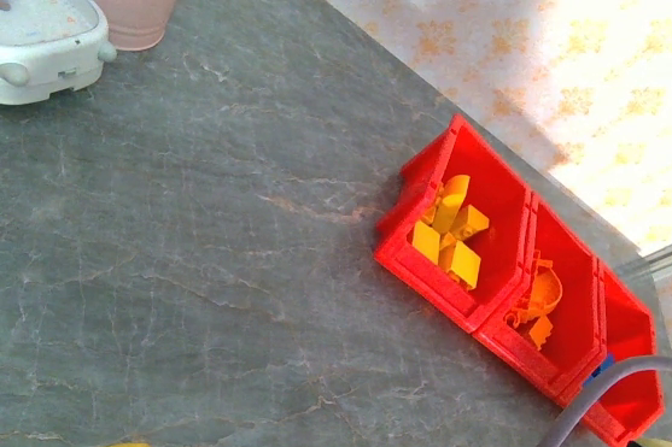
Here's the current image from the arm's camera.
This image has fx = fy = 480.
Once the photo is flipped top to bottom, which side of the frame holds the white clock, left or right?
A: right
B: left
B
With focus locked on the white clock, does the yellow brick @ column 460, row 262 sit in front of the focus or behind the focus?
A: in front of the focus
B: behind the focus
B
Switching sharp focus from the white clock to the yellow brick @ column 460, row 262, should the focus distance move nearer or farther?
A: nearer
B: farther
B
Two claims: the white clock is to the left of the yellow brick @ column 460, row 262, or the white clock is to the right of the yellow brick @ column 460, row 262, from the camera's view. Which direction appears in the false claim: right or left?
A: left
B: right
B
